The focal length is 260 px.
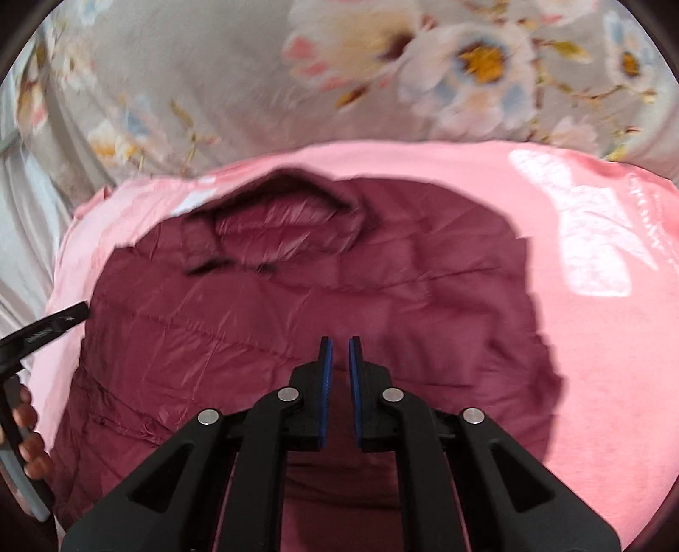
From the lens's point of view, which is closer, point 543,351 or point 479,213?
point 543,351

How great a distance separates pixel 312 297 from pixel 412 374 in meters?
0.10

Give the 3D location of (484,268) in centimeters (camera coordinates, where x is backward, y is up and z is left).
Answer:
(-17.8, 0.4, -11.2)

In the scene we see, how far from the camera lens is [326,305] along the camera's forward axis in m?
0.20

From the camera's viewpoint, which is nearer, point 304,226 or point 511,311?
point 511,311

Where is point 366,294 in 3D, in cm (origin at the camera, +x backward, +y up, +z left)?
(-19.9, -1.5, -2.2)

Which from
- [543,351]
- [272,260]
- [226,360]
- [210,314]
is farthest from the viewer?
[272,260]

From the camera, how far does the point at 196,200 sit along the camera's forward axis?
405 millimetres

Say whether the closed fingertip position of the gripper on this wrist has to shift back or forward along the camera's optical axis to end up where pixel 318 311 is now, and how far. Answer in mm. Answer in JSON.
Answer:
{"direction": "forward", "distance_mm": 71}

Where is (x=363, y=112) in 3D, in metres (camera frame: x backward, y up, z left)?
(-0.330, 0.236, -0.036)

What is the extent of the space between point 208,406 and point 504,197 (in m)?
0.37

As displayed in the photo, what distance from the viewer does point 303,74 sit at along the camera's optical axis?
0.27 meters

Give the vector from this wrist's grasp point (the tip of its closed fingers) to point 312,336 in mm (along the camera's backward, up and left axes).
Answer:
(-61, -10, 20)

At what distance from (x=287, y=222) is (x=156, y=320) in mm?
191

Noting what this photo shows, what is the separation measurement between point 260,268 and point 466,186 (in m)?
0.25

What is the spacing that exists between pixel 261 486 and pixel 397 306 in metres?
0.16

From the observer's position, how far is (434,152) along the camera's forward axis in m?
0.34

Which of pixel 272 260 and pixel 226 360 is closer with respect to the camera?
pixel 226 360

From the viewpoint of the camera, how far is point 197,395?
0.584ft

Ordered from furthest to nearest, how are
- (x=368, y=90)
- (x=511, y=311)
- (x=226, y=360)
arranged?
(x=368, y=90) → (x=226, y=360) → (x=511, y=311)

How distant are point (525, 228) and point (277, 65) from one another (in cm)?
36.1

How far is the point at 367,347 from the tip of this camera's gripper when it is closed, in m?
0.05

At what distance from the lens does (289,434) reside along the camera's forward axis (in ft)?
0.20

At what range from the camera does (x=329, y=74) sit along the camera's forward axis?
0.890 ft

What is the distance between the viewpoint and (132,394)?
7.02 inches

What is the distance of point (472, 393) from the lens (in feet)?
0.45

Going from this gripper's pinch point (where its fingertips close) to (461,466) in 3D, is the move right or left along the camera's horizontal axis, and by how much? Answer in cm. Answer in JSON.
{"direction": "right", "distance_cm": 3.2}
